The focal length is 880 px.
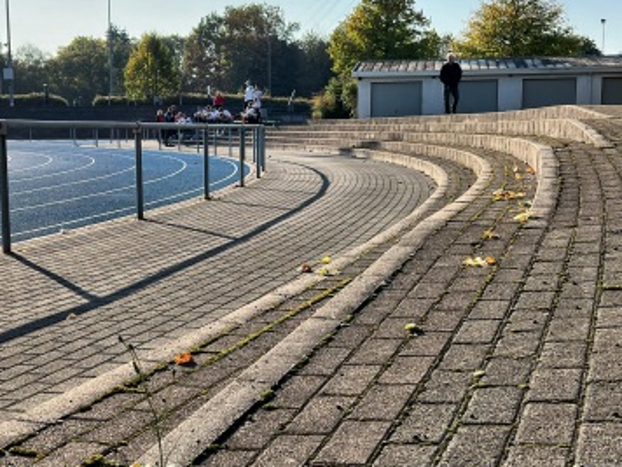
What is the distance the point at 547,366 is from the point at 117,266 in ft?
16.4

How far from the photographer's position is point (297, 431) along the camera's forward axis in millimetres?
3068

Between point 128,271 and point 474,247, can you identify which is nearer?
point 474,247

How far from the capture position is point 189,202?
41.8 feet

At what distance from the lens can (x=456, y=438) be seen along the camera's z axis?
2915 mm

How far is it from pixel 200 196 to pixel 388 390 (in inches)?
402

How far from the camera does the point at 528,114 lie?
856 inches

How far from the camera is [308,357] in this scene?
153 inches

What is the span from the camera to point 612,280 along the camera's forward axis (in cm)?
469

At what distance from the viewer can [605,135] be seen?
36.2 feet

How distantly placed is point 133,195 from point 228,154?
4.74 meters

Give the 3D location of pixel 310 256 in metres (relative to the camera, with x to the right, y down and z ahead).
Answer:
(-0.01, 0.21, 8.22)

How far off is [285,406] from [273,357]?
0.61 meters

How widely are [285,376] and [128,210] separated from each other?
8.12 metres

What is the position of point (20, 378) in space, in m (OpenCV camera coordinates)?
(-1.50, 0.75, 4.43)

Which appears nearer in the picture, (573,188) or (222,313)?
(222,313)

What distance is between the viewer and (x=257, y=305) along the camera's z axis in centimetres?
546

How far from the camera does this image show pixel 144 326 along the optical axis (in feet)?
18.4

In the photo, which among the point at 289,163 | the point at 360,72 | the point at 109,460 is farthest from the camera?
the point at 360,72

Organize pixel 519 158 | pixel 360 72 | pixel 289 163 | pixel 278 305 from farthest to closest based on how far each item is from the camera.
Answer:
1. pixel 360 72
2. pixel 289 163
3. pixel 519 158
4. pixel 278 305

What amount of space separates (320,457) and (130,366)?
1.78 metres

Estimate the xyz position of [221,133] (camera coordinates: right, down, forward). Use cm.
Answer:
(-163, -179, 1579)

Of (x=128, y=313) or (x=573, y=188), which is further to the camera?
(x=573, y=188)
